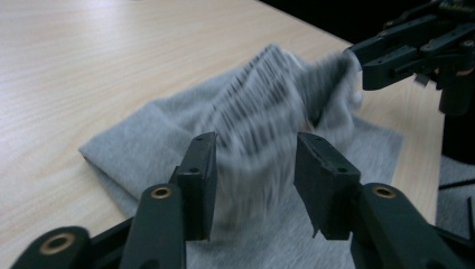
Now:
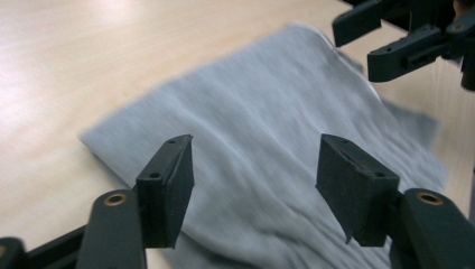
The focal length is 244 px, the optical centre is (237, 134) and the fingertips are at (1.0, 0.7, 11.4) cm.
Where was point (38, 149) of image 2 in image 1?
[42, 168]
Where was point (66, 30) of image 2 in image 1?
[64, 60]
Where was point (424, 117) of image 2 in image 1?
[392, 131]
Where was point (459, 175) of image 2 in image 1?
[427, 183]
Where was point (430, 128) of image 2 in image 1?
[398, 140]
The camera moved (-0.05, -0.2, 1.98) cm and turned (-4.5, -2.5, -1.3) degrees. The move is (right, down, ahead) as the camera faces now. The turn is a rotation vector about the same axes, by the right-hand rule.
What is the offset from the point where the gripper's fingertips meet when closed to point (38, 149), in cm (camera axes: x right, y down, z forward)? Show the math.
Match in image 1: (42, 168)
Lens distortion: small
Corrected for the turn = (42, 168) rotated by (4.5, 2.5, 1.3) degrees = (60, 144)
Disparity in x = 60 − 38 = 22 px
Pixels from centre = 60 − 237 = -177 px
Depth = (focal length × move right − pixels from centre × move ahead) / disparity = (244 × (-0.05) − (-177) × 1.98) / 22 = (-12.2 − (-350.46)) / 22 = 338.26 / 22 = 15.4 cm
Right of the camera = (x − centre x) × depth / focal length = (38 − 237) × 15.4 / 244 = -12.6 cm
Down from the camera = (y − centre y) × depth / focal length = (149 − 134) × 15.4 / 244 = 0.9 cm
Offset = (right, down, depth) − fingertips = (-12.6, 0.9, 15.4) − (1.0, 0.7, 11.4) = (-13.6, 0.2, 4.0) cm
Would the fingertips close on that exact spot? no
